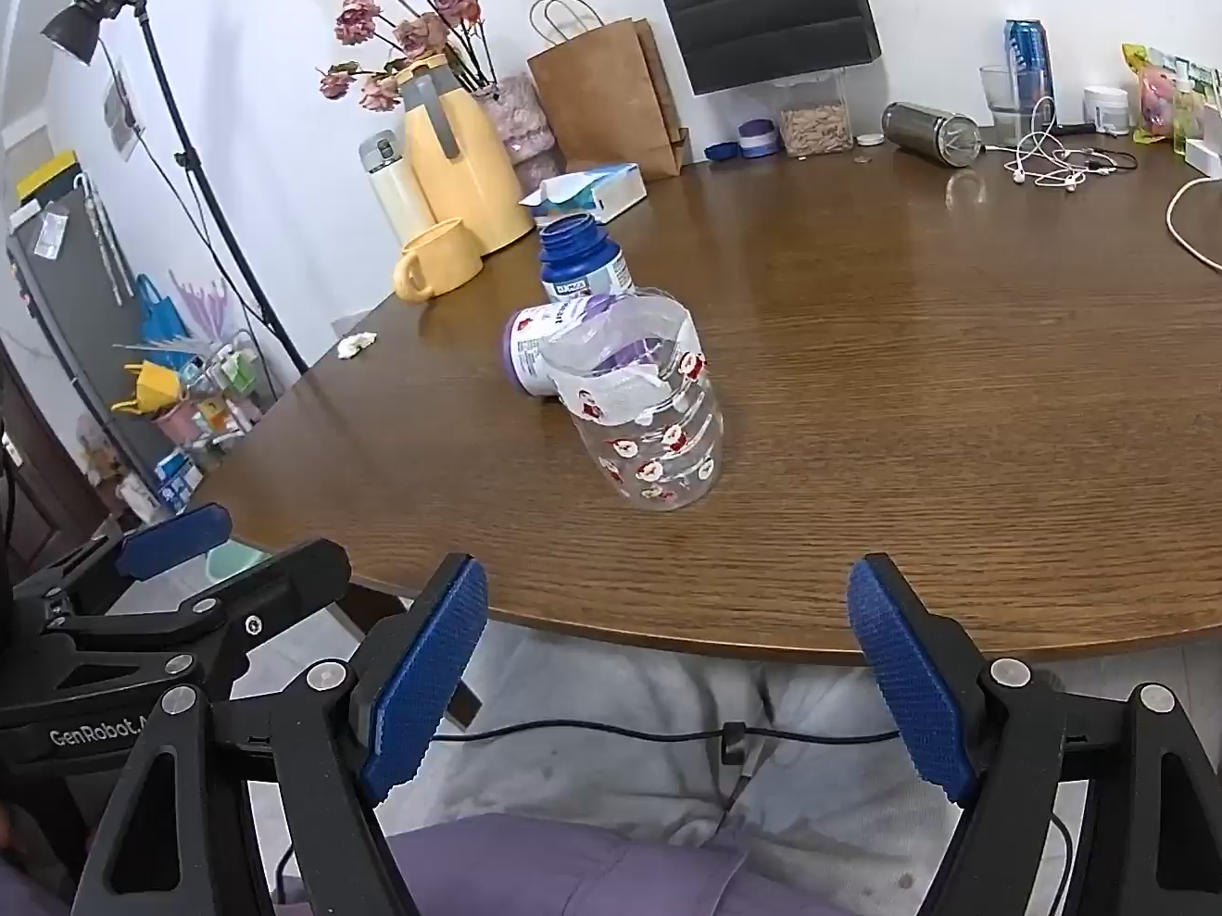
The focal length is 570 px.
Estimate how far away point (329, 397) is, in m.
0.55
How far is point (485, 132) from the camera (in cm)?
70.9
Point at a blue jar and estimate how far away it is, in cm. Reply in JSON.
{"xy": [581, 258], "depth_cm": 39.1}
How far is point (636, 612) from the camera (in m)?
0.24
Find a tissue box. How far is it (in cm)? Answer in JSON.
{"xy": [601, 192], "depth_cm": 69.2}
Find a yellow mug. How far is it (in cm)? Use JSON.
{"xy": [442, 258], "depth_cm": 67.2}
